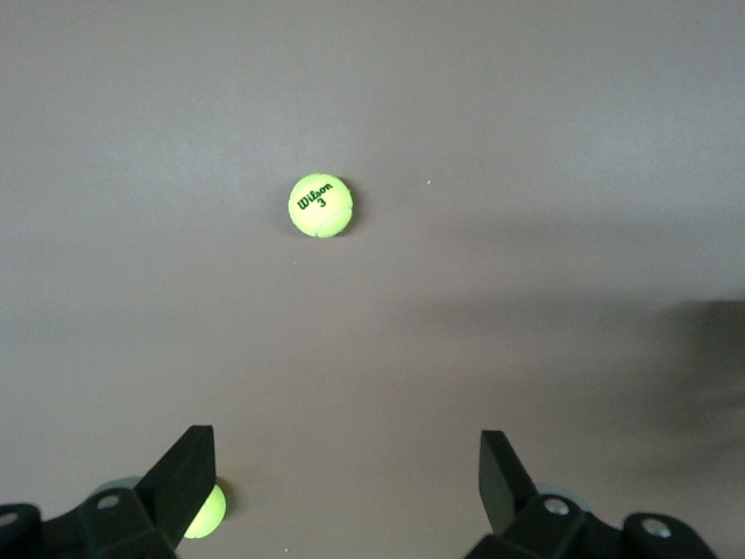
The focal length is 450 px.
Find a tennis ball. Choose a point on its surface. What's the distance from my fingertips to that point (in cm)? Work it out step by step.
Where the fingertips would meet: pixel (347, 455), depth ≈ 16.4 cm
Tennis ball: pixel (319, 204), depth ≈ 46.3 cm
Ahead = object depth - fingertip depth = 46.3 - 16.4 = 29.9 cm
Right of the fingertips ≈ -4.8 cm
Down from the fingertips ≈ -14.4 cm
Distance = √(ahead² + right² + down²) = √(29.9² + (-4.8)² + (-14.4)²) = 33.5 cm
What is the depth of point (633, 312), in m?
0.537
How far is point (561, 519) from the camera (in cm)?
10.0
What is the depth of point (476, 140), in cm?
50.3
